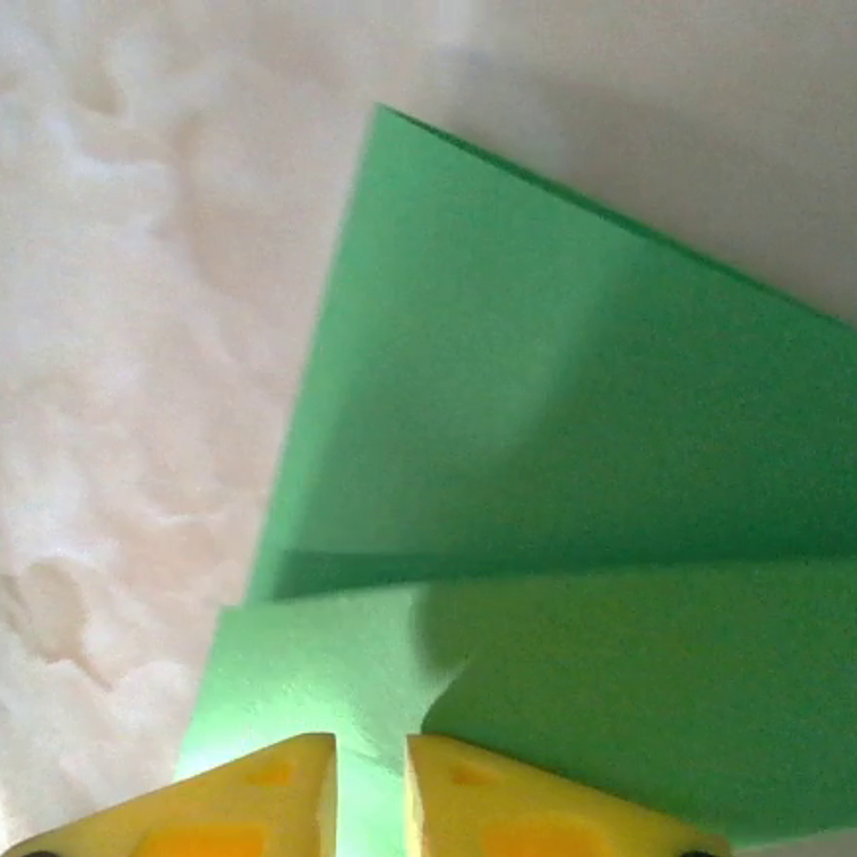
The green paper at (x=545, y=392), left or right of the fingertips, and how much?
Right 1.7cm
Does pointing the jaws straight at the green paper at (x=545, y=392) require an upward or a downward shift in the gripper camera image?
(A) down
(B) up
B
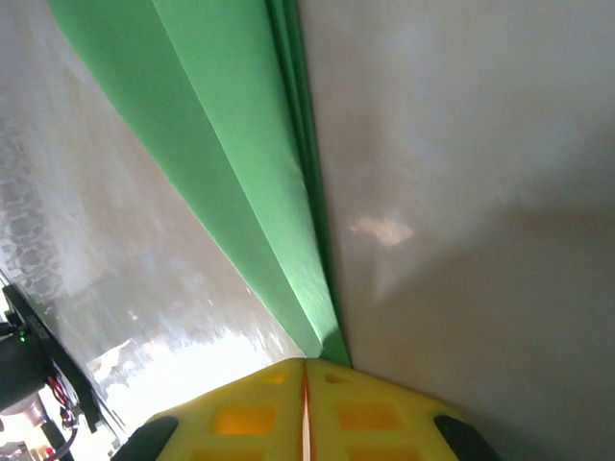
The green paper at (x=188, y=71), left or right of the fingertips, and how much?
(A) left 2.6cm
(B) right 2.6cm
A
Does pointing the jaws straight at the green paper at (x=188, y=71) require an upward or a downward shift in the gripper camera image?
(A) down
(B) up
B
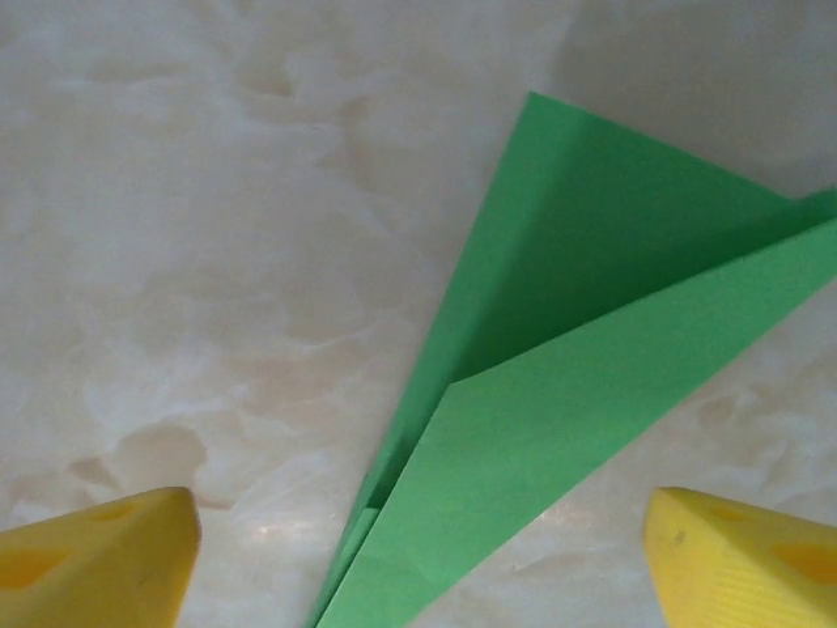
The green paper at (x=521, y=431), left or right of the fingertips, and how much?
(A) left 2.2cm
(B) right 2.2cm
B
